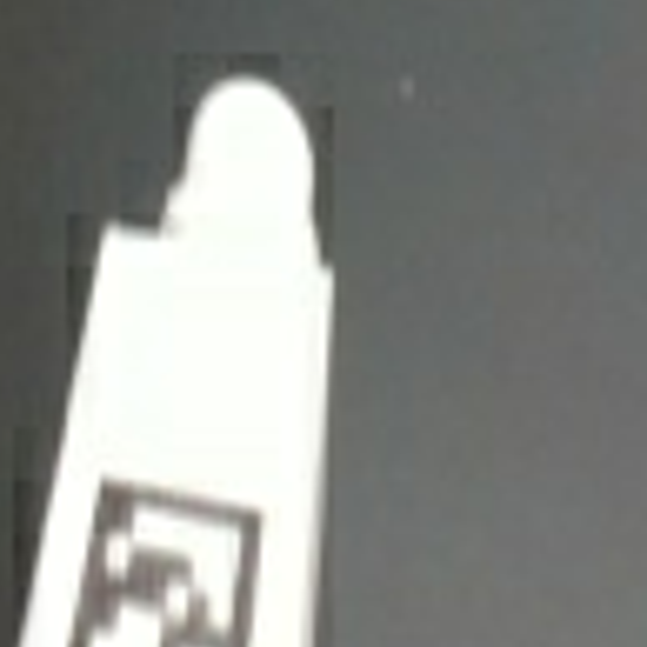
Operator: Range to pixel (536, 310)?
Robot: Estimated at 0.183 meters.
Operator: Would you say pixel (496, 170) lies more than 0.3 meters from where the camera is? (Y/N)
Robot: N
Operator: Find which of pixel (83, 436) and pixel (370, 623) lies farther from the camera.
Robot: I'd go with pixel (370, 623).
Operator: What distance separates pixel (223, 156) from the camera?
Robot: Around 0.152 meters.
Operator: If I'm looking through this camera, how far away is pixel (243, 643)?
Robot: The depth is 0.116 meters.
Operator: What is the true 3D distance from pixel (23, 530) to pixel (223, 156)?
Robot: Just about 0.046 meters.
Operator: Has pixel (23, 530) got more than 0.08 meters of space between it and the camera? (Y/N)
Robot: Y
